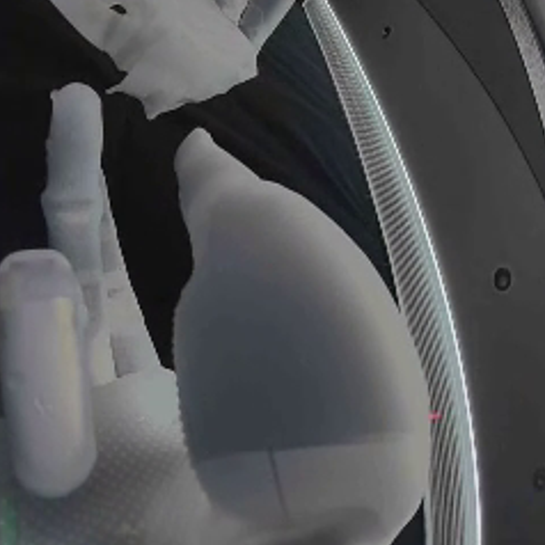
Query: distance camera the surface at <255, 111>
Reply in plain English.
Result: I'd estimate 1.21 m.
Query: Which is nearer to the camera, would you say: the surface at <381, 79> or the surface at <413, 243>? Reply in plain English.
Result: The surface at <413, 243> is closer to the camera.
Query: How far from the camera would you say the surface at <333, 111> is? Reply in plain English.
Result: The depth is 1.80 m.
Query: what depth is the surface at <124, 133> at
Reply in plain English.
Result: About 0.68 m from the camera.
Query: What's the camera's distance to the surface at <404, 237>? Reply in plain English.
Result: Roughly 1.53 m.
Query: Distance of the surface at <124, 133> relative to the surface at <381, 79>? Reply in plain English.
Result: roughly 1.76 m
Query: What distance is the surface at <365, 223> from the camera at? Reply in plain English.
Result: I'd estimate 1.51 m.
Query: How long would a straight line from the surface at <413, 243> to the surface at <404, 237> be? Reply in plain English.
Result: About 0.06 m.
